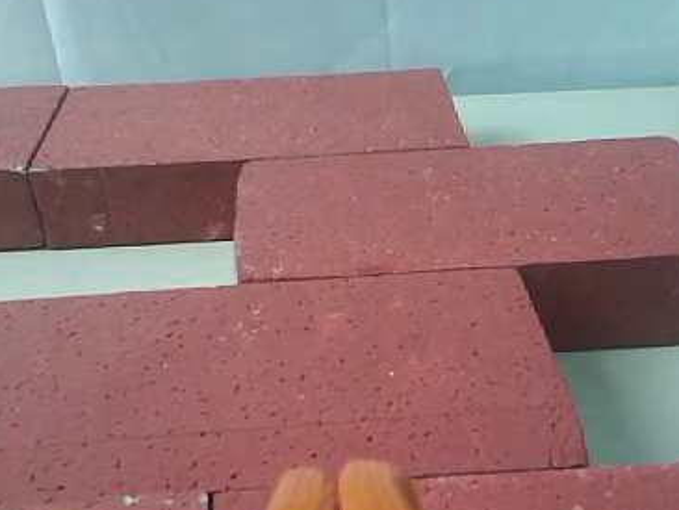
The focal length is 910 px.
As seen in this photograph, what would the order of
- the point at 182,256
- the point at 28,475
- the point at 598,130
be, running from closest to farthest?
the point at 28,475 → the point at 182,256 → the point at 598,130

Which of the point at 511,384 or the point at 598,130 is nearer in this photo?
the point at 511,384

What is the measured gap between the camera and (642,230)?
16.59 inches

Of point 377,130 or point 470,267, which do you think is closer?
point 470,267

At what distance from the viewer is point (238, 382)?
0.341 m

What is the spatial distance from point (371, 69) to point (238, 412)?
419 millimetres

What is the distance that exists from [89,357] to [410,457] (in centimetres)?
13.7

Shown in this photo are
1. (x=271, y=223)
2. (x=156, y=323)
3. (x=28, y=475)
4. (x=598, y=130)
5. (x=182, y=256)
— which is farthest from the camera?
(x=598, y=130)

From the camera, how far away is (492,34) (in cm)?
68.1

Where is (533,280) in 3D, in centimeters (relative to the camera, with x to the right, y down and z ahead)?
(8.7, 1.2, 40.7)

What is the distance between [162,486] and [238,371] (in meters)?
0.059

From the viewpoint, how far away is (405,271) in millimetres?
401

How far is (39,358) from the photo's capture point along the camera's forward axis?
36.1cm

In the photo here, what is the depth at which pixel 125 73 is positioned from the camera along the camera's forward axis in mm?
699

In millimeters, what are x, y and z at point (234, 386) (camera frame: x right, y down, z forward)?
(-39, 49, 339)

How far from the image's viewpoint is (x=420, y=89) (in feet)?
1.907

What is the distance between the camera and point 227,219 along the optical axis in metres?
0.530

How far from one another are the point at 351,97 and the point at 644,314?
24.1 cm

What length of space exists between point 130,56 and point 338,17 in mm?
158

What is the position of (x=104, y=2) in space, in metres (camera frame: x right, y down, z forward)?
(-0.169, -0.181, 0.672)

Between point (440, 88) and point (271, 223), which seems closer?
point (271, 223)

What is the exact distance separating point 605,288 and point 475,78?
324 mm

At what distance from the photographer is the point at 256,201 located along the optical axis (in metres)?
0.465
